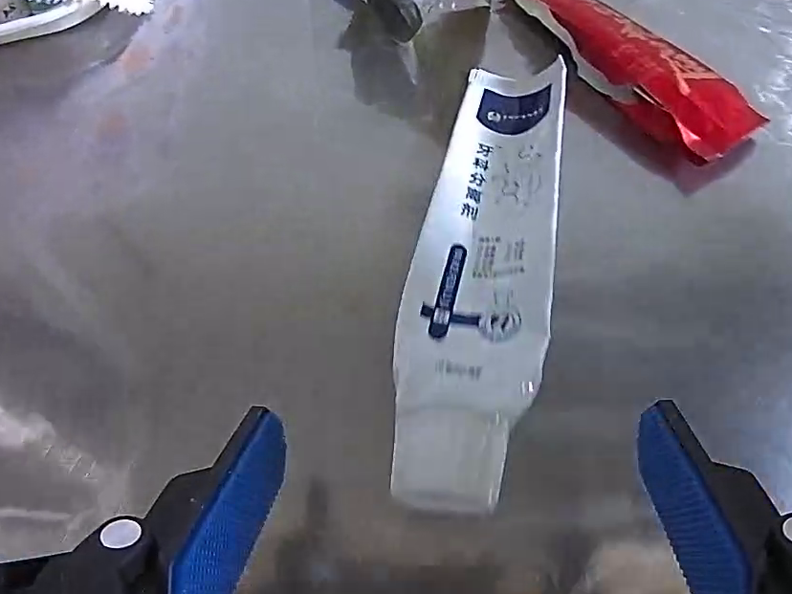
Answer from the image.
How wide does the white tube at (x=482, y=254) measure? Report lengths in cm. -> Roughly 4.1 centimeters.
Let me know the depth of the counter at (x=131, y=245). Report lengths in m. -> Roughly 0.174 meters.
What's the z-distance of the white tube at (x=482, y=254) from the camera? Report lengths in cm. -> Roughly 17.2 centimeters.
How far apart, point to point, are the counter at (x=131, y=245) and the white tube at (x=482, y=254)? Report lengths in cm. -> Roughly 11.6 centimeters.
